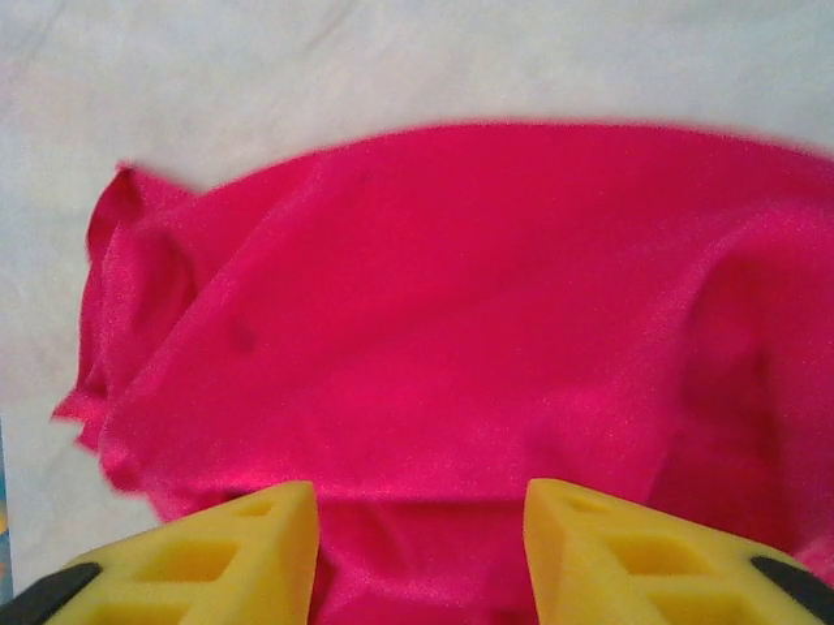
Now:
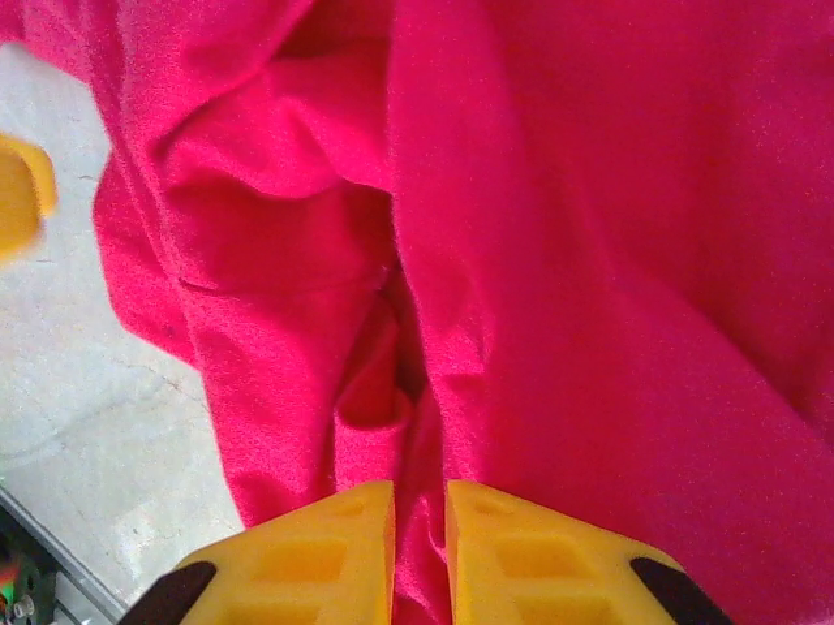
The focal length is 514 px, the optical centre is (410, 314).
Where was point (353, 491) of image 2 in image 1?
on the gripper
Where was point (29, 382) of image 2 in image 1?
out of view
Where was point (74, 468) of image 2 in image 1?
out of view
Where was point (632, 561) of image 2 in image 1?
on the gripper
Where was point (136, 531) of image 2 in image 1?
out of view
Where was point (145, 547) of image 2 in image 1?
out of view
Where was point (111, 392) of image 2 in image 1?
out of view
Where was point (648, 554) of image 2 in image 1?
on the gripper
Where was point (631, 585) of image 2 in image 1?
on the gripper
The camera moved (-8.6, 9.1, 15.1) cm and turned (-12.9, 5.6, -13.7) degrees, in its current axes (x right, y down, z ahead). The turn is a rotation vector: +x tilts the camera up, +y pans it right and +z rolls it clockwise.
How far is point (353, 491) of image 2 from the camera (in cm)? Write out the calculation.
Match in image 1: it moves with the camera, so can't triangulate
Depth ≈ 8.5 cm
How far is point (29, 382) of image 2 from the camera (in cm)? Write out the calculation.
Match in image 1: out of view, so can't triangulate
Depth ≈ 30.5 cm
